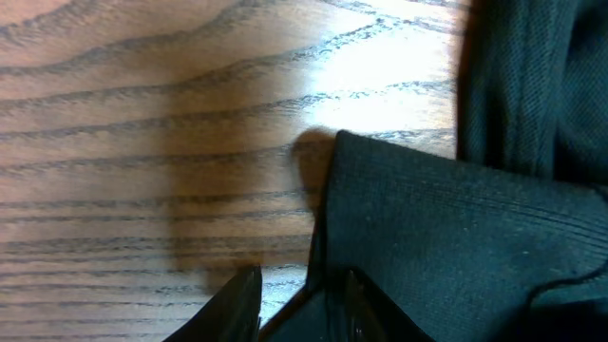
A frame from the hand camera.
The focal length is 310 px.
[INFO] the black fabric at (447, 237) fingertip range (cm): 4.6
